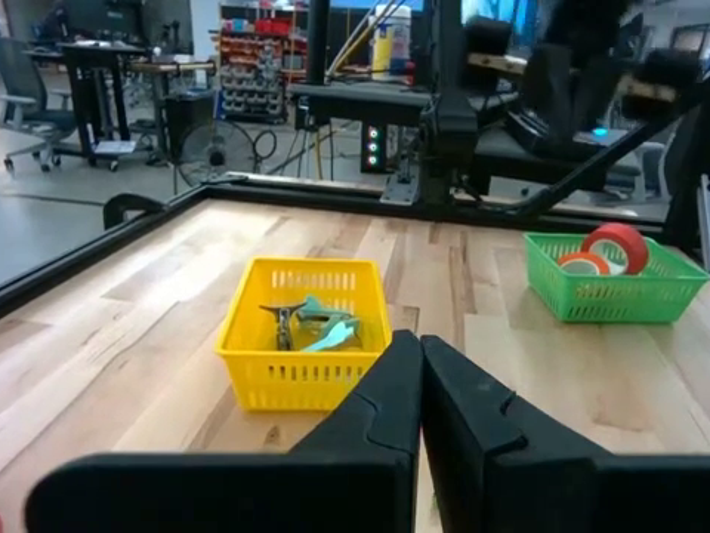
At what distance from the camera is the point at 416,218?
75.3cm

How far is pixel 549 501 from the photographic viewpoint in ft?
0.139

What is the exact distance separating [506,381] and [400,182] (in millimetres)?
512

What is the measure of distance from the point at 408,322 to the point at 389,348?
37.3 centimetres

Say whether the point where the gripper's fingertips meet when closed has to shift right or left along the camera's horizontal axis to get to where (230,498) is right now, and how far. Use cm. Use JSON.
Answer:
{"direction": "left", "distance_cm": 2.4}

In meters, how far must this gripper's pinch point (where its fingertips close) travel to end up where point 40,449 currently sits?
0.322

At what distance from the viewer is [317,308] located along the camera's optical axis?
1.407 feet

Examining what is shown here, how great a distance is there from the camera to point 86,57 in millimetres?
3219

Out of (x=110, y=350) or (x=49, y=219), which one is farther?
(x=49, y=219)

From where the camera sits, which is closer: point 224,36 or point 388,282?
point 388,282

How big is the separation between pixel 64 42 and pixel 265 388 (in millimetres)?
3780

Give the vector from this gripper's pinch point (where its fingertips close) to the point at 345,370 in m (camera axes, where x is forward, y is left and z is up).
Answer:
(0.220, 0.021, -0.051)

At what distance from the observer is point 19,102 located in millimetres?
3430

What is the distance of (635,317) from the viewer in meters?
0.485

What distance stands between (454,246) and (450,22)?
0.970 ft

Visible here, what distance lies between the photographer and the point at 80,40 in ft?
10.700

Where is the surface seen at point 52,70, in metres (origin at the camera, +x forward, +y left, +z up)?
(3.486, 2.151, 1.396)

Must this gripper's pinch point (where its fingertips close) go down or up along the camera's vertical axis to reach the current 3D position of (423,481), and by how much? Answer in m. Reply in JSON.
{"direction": "down", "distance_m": 0.117}

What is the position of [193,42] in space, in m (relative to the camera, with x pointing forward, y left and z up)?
(3.579, 1.191, 1.653)

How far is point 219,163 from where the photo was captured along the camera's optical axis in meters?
3.394

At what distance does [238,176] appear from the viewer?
0.859m

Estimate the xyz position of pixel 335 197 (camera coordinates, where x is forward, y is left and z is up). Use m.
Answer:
(0.788, 0.032, 0.112)

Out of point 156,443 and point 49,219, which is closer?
point 156,443

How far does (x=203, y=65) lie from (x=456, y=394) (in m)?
3.776

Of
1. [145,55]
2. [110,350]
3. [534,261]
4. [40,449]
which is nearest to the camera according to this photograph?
[40,449]

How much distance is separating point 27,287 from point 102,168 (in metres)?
3.512

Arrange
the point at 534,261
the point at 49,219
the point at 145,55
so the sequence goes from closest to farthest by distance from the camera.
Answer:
the point at 534,261
the point at 49,219
the point at 145,55
